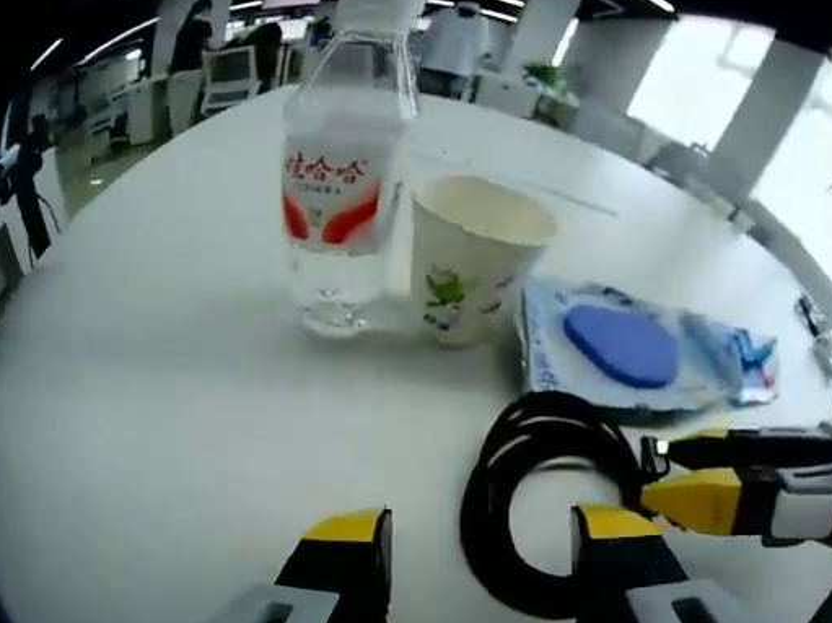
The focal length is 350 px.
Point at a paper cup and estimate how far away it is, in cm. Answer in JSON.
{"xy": [471, 256], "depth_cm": 14.9}
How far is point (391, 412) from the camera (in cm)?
16.9
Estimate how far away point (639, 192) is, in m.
0.624
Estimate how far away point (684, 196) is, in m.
0.898
